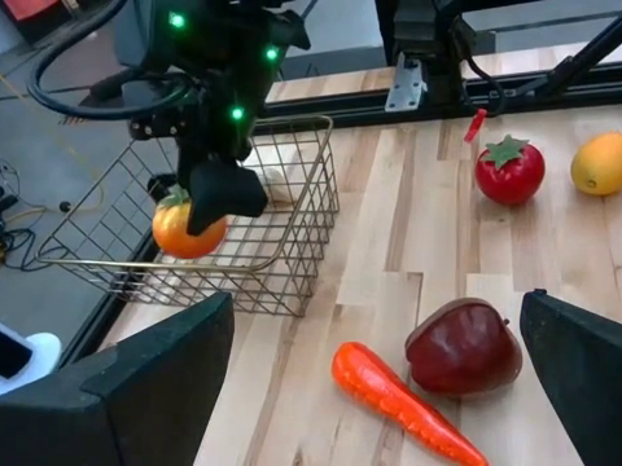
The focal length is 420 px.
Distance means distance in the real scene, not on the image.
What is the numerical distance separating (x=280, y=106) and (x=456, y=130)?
308 millimetres

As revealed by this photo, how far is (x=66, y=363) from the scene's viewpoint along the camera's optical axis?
479 mm

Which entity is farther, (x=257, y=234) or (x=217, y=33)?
(x=257, y=234)

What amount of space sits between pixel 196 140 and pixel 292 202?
0.210m

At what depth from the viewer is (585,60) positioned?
1.610 feet

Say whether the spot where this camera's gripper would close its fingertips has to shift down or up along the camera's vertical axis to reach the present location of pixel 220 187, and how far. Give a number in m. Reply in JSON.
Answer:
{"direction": "up", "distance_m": 0.058}

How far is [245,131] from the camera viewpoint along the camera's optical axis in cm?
38.8

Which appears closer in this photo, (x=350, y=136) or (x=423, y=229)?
(x=423, y=229)

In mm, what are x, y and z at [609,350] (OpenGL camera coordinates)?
(54, -21, -72)

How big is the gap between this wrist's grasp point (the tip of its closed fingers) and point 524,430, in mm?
277

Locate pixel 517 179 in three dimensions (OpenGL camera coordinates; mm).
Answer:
(214, 56, -419)

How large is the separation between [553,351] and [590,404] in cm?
1.3

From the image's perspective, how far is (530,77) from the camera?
1.893ft

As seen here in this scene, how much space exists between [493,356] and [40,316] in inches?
83.69

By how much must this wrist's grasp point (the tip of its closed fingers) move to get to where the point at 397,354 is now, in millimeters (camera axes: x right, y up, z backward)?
(61, -91, -272)

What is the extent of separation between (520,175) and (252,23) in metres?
0.294

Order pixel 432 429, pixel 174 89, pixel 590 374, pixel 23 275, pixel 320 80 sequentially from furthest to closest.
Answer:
pixel 23 275 > pixel 320 80 > pixel 174 89 > pixel 432 429 > pixel 590 374

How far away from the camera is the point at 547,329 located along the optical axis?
0.090 m

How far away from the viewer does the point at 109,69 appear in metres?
4.063

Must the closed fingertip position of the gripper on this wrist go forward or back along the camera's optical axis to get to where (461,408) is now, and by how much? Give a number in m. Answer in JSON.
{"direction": "forward", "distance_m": 0.222}

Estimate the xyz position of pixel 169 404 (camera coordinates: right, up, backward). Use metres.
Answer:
(-0.025, -0.031, -0.076)

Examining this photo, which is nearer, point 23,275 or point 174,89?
point 174,89

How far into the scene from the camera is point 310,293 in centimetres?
45.9

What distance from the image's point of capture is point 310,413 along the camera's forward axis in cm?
36.8

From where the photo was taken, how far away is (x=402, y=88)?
646 mm

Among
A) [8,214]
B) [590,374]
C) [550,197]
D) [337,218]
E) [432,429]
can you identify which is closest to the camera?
[590,374]

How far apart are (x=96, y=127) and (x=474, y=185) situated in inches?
131.44
